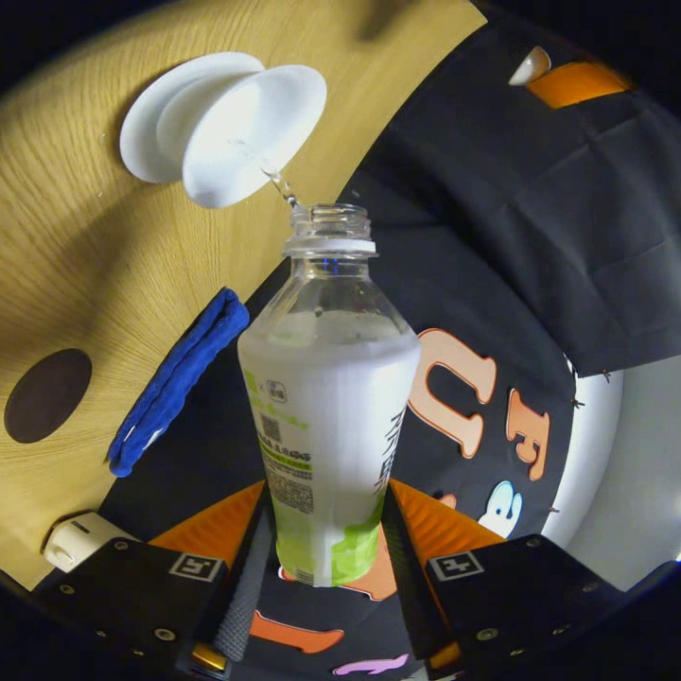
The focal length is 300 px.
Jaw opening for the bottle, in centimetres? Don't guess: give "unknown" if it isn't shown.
5.2
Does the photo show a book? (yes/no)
No
